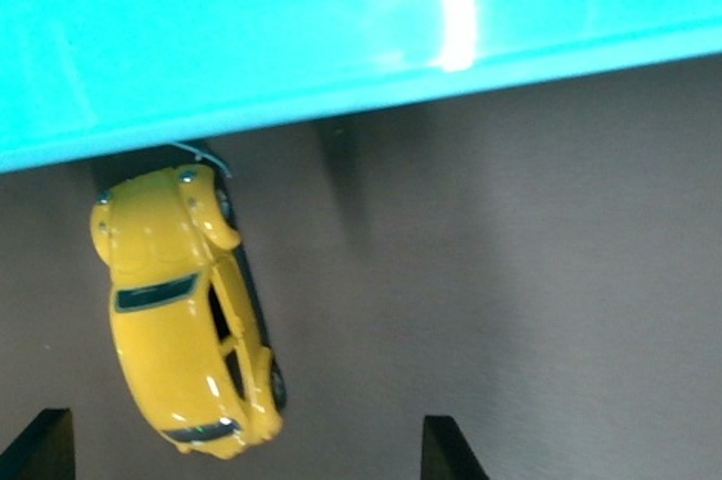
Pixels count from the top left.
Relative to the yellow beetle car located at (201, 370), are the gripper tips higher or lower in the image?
lower

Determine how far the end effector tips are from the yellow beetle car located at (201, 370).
1.5in

